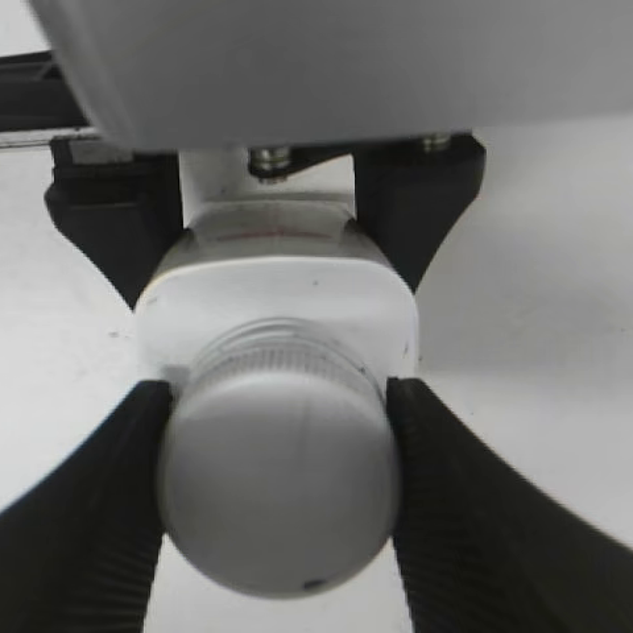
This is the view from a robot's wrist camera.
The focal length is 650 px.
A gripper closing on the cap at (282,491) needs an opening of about 35mm.
